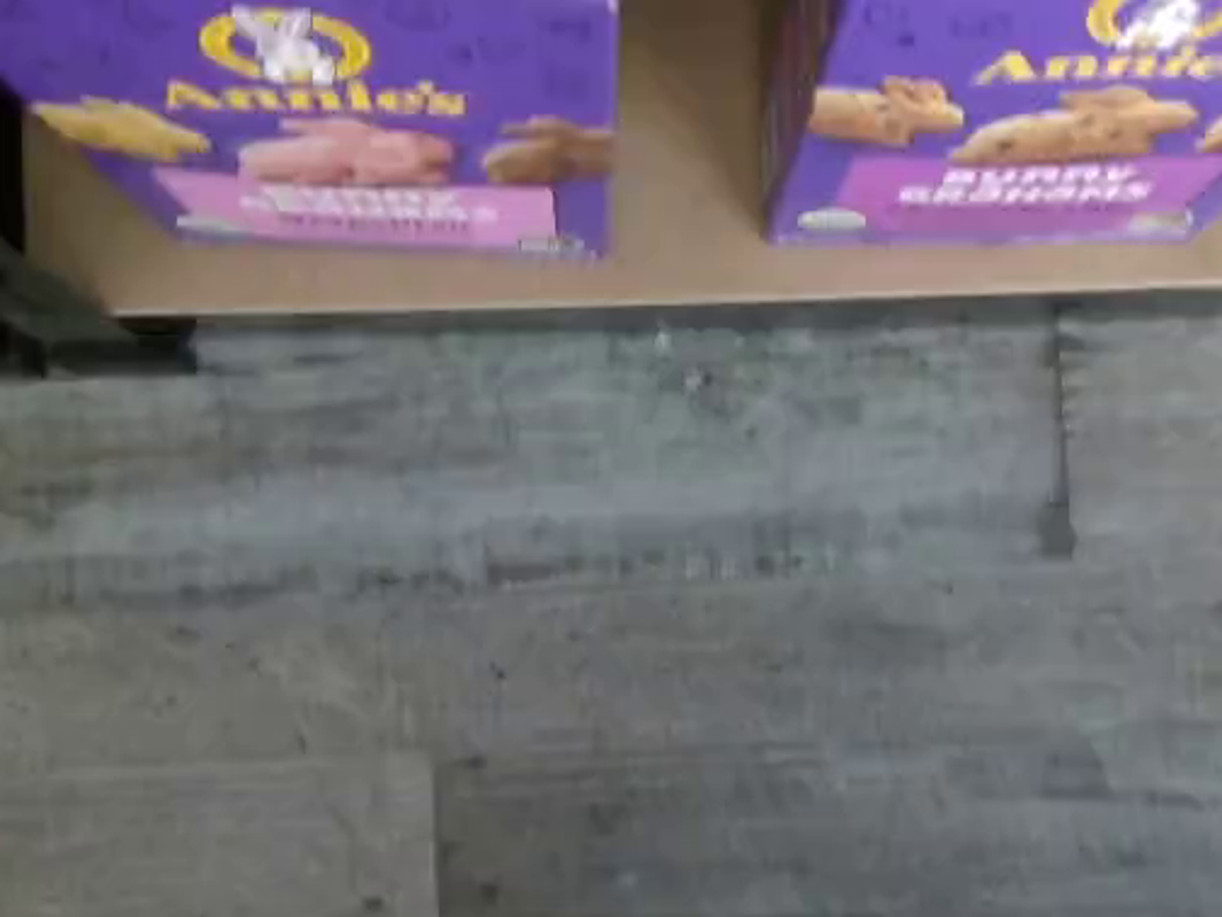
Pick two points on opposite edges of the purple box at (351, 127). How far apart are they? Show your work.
Actual span ≈ 13.6 cm
Edges: (54, 127), (614, 127)
Span in pixels = 614 - 54 = 560 px
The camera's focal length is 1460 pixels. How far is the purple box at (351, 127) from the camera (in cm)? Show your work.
Depth = focal length * actual span / span in pixels = 1460 * 13.6 / 560 = 35.5 cm
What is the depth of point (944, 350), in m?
0.548
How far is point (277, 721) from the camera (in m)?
0.534
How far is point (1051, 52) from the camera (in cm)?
32.9
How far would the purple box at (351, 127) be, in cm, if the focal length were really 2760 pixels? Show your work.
Depth = focal length * actual span / span in pixels = 2760 * 13.6 / 560 = 67.0 cm
